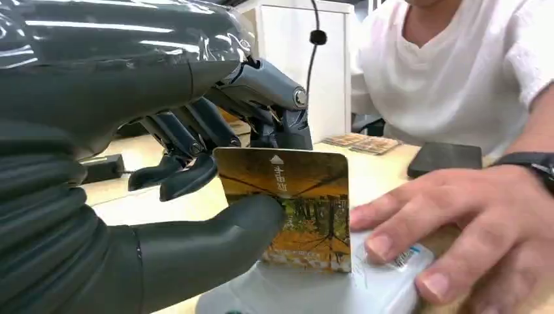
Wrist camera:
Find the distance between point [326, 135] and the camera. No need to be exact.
Somewhere near 22 in.

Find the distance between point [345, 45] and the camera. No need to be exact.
Somewhere near 21 in.

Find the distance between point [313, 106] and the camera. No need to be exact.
Somewhere near 21 in.

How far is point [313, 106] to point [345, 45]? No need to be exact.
5 in

